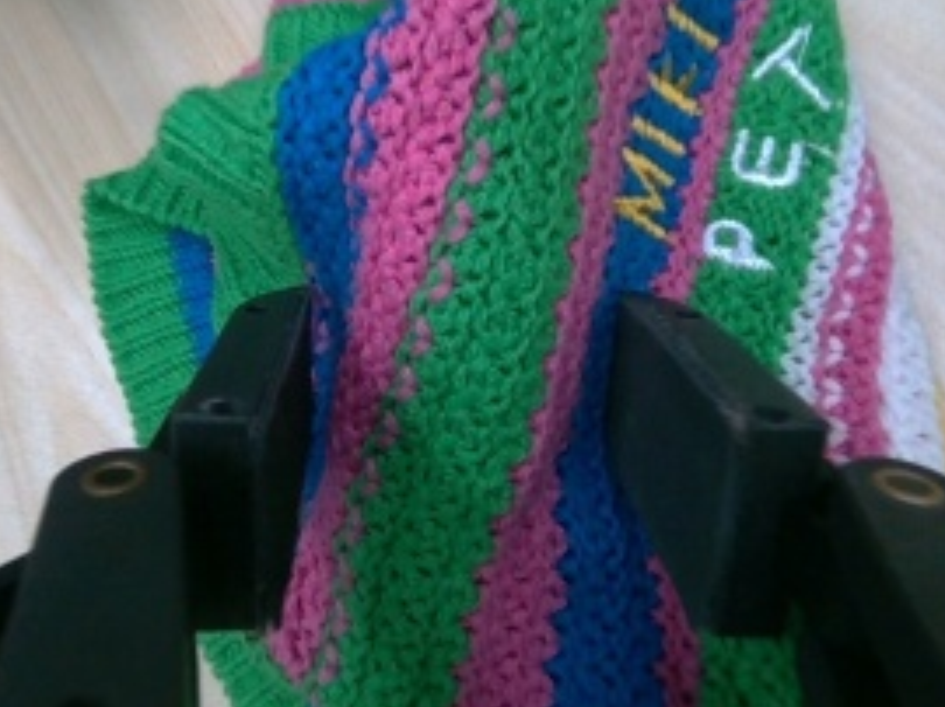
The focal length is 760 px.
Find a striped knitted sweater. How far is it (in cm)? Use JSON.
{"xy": [533, 127], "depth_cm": 8.4}
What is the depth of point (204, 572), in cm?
6.8
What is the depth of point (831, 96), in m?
0.099
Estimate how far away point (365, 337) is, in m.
0.086
